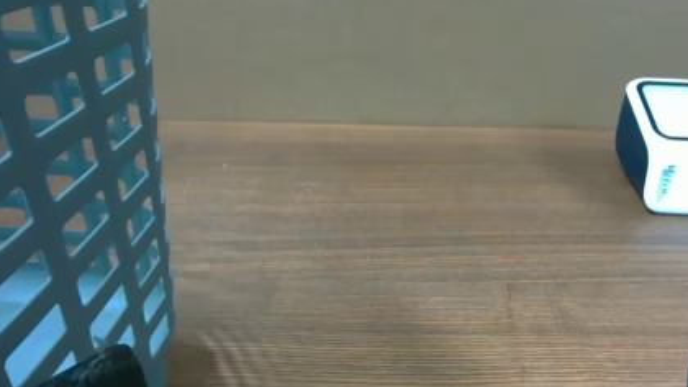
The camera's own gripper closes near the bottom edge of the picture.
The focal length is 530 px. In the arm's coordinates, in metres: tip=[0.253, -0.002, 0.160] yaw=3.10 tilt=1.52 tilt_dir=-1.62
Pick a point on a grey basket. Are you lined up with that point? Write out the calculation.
Grey basket: pixel (43, 135)
Going straight down, the gripper lands: below the image
Error right in the image ≈ -0.114 m
Error up in the image ≈ 0.079 m
Image right, in the arm's axes = (cos(yaw), sin(yaw)) = (cos(3.10), sin(3.10)) = (-0.999, 0.042)
Image up, in the arm's axes = (-sin(yaw), cos(yaw)) = (-0.042, -0.999)
Move = error right × image right + error up × image up = -0.114 × (-0.999, 0.042) + 0.079 × (-0.042, -0.999) = (0.111, -0.084) m
Goal = tip + move = (0.253, -0.002) + (0.111, -0.084) = (0.364, -0.086) m
Length of the move = √(0.111² + (-0.084)²) = 0.139 m
Lined up (within 0.02 m)? 0.139 ≥ 0.02, so no
